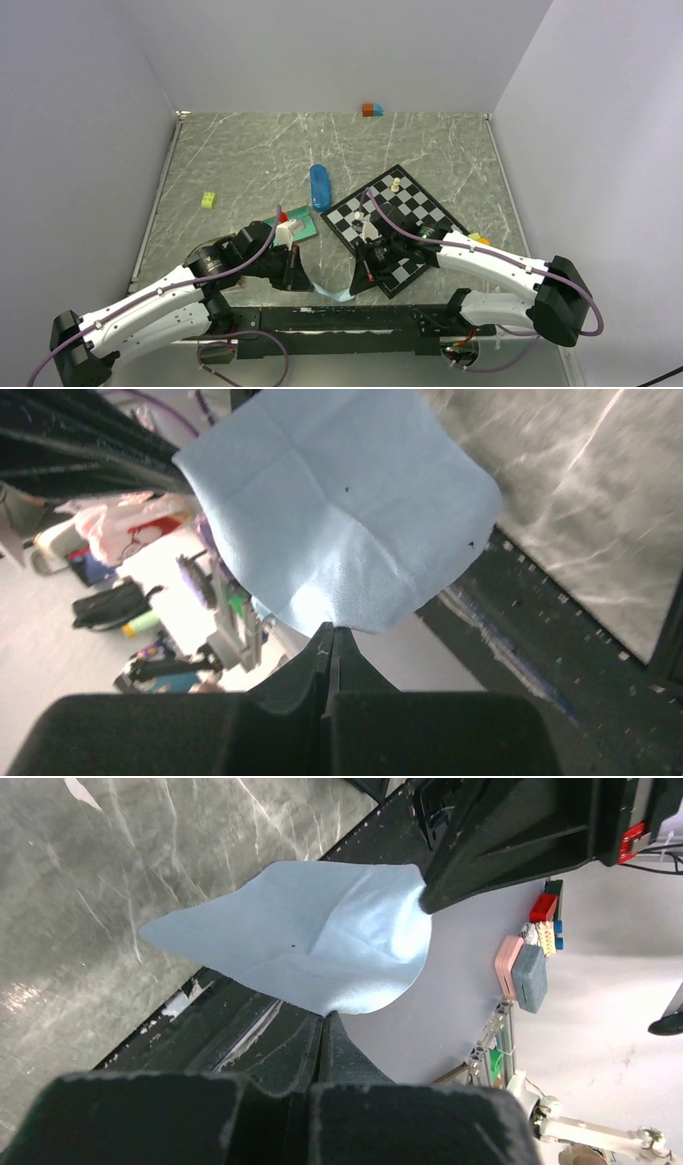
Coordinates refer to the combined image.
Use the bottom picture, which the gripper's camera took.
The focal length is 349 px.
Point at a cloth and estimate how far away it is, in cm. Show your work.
Location: (306, 948)
Edges: (139, 932), (429, 942)
Size in pixels = sqrt((429 - 139)**2 + (942 - 932)**2) = 290 px
Actual size ~ 16.9 cm
Depth = focal length * actual size / size in pixels = 349 * 16.9 / 290 = 20.3 cm
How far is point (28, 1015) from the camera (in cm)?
17.7
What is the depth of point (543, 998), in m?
0.702
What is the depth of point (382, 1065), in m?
0.441
